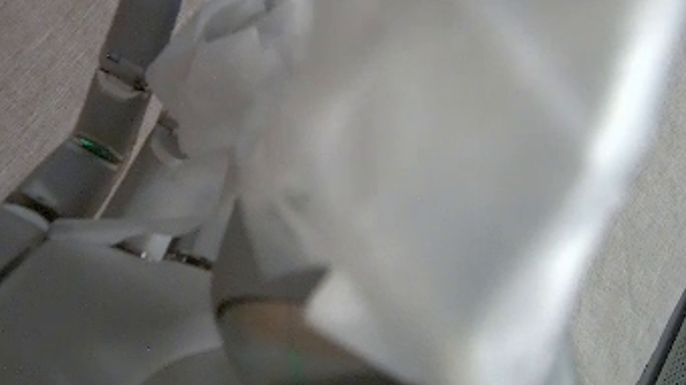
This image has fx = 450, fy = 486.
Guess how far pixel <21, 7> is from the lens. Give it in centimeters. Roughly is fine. 37 centimeters
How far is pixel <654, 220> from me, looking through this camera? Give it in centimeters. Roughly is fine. 68 centimeters
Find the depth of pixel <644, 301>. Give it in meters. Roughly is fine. 0.67 meters
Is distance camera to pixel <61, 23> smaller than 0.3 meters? no
